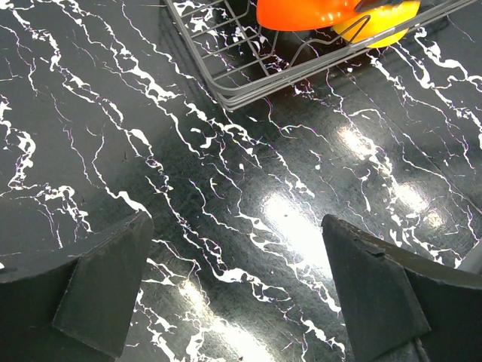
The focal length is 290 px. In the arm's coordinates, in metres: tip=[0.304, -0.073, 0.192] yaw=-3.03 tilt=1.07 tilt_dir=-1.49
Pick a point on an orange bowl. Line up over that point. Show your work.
Orange bowl: at (283, 15)
Spot straight below the gripper: (230, 234)
Gap right in the picture: about 0.042 m
Gap up in the picture: about 0.190 m
Picture right, in the arm's axes = (cos(yaw), sin(yaw)) = (cos(-3.03), sin(-3.03)) = (-0.994, -0.111)
Picture up, in the arm's axes = (-sin(yaw), cos(yaw)) = (0.111, -0.994)
Move = gap right * picture right + gap up * picture up = 0.042 * (-0.994, -0.111) + 0.190 * (0.111, -0.994) = (-0.021, -0.194) m
Target = tip + move = (0.304, -0.073) + (-0.021, -0.194) = (0.283, -0.267) m
Length of the move = sqrt((-0.021)^2 + (-0.194)^2) = 0.195 m
Already lined up (within 0.02 m)? 0.195 >= 0.02, so no
